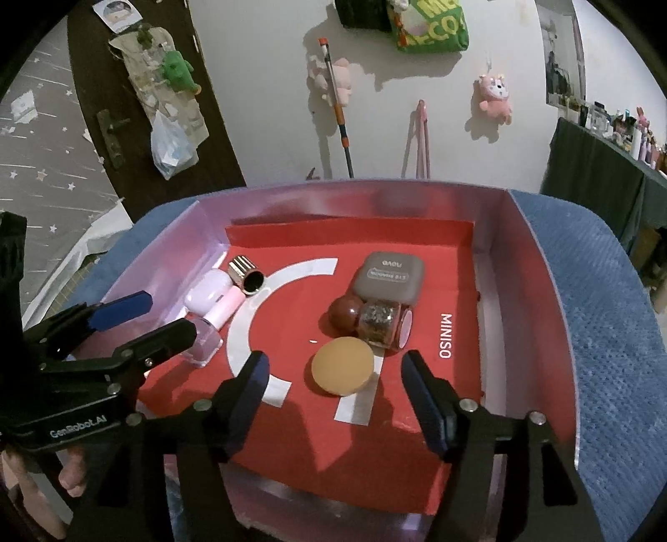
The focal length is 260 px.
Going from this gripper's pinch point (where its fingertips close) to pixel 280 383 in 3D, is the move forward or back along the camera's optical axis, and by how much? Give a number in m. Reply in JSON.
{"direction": "forward", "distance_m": 0.031}

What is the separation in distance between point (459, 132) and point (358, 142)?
0.522 metres

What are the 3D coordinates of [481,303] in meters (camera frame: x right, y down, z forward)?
(0.108, 0.010, 0.165)

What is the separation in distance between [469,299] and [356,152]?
1256 mm

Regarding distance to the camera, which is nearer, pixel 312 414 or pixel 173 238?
pixel 312 414

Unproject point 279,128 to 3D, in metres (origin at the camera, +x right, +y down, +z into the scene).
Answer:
(-0.297, -0.866, 1.155)

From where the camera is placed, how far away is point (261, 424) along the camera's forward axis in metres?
0.141

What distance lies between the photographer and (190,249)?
0.258 metres

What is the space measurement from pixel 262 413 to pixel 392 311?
10.6 cm

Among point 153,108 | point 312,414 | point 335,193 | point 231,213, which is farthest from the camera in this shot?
point 153,108

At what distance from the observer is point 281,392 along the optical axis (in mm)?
155

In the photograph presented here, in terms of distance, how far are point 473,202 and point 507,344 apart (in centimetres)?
11.0

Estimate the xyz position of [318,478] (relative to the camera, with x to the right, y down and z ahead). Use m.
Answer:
(-0.009, 0.103, 0.113)

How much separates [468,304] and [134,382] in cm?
20.7

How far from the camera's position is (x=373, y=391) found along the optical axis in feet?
0.474

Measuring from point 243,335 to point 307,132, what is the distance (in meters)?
1.294

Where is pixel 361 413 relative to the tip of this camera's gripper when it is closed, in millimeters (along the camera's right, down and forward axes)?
(15, 36, 7)

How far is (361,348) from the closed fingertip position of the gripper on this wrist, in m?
0.024

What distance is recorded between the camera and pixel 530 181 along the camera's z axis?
3.340 ft

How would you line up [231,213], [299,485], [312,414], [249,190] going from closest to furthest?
[299,485], [312,414], [249,190], [231,213]

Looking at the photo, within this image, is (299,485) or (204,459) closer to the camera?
(204,459)

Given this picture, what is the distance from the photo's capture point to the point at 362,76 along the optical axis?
0.872 m

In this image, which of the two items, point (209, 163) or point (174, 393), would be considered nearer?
point (174, 393)

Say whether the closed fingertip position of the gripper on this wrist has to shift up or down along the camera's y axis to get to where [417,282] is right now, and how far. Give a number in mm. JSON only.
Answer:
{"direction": "up", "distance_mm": 42}

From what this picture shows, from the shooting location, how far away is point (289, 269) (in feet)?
0.778

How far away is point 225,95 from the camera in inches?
39.70

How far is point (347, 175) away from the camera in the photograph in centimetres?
131.6
